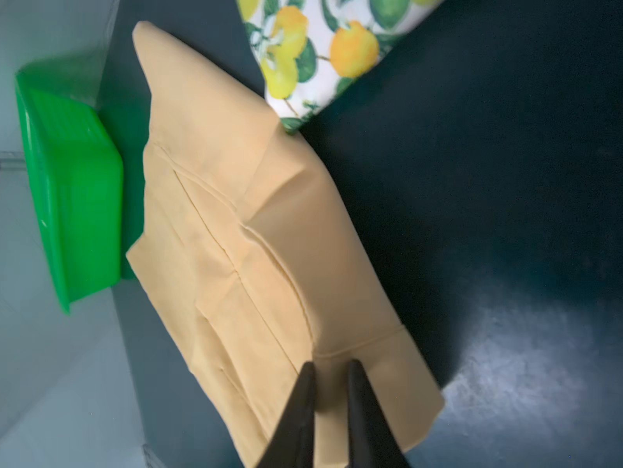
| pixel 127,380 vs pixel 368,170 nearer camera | pixel 368,170 |
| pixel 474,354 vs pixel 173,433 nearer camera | pixel 474,354 |
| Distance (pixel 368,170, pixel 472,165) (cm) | 5.4 |
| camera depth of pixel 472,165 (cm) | 11.3 |
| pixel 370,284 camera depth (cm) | 12.6 |
